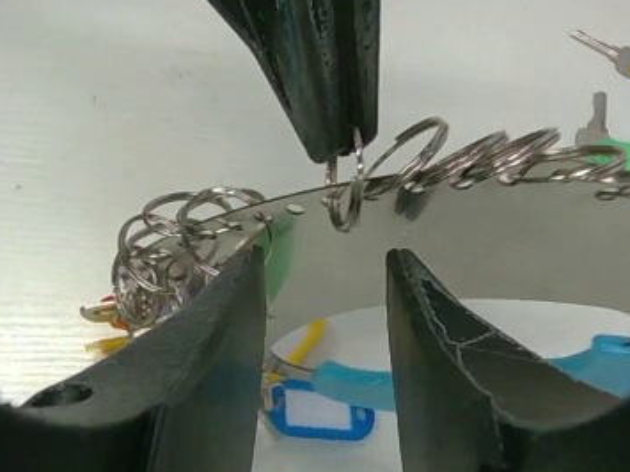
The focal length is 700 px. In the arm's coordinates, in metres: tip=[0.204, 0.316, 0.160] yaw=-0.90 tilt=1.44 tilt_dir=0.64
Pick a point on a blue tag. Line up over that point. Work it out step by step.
Blue tag: at (302, 412)
Going straight down, the gripper lands at: (305, 303)
Gap right in the image ≈ 0.022 m
Gap up in the image ≈ 0.004 m
Image right, in the arm's axes = (cos(yaw), sin(yaw)) = (cos(-0.90), sin(-0.90)) = (0.622, -0.783)
Image up, in the arm's axes = (-sin(yaw), cos(yaw)) = (0.783, 0.622)
Move = gap right * image right + gap up * image up = 0.022 * (0.622, -0.783) + 0.004 * (0.783, 0.622) = (0.017, -0.015) m
Target = tip + move = (0.204, 0.316) + (0.017, -0.015) = (0.221, 0.301) m
Length of the move = sqrt(0.017^2 + (-0.015)^2) = 0.023 m
Lined up before moving (within 0.02 m)? 0.023 >= 0.02, so no
